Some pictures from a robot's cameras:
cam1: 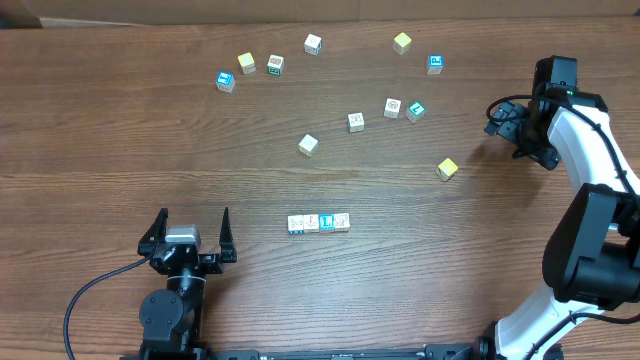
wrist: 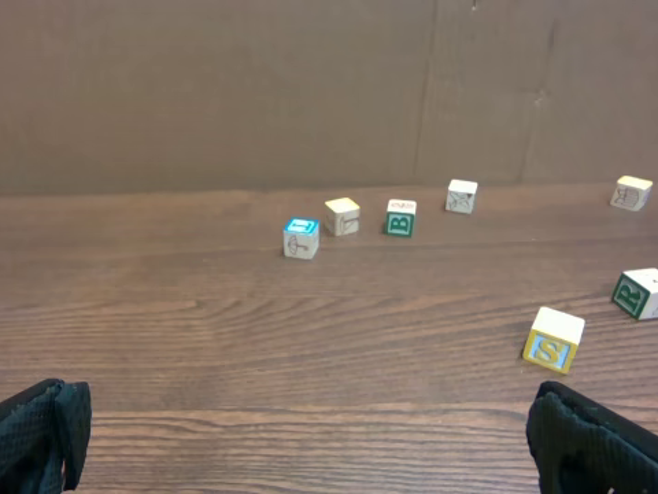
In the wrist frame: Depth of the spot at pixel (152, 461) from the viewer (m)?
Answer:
Looks like 0.260 m.
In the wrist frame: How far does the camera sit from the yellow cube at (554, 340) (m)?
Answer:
Somewhere near 0.324 m.
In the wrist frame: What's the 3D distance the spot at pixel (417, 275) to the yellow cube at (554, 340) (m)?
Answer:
Somewhere around 0.142 m.
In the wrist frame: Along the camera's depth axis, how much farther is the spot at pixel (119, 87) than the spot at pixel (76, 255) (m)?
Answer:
0.110 m more distance.
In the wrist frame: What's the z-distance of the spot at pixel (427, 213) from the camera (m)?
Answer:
I'd say 0.555 m.
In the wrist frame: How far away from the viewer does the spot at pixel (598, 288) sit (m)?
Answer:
I'd estimate 0.424 m.
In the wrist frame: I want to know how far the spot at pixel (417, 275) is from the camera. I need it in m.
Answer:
Its depth is about 0.440 m.
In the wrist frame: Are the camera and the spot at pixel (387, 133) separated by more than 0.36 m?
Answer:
Yes.
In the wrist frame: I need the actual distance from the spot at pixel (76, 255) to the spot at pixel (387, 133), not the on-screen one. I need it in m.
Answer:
Straight line: 0.413 m.
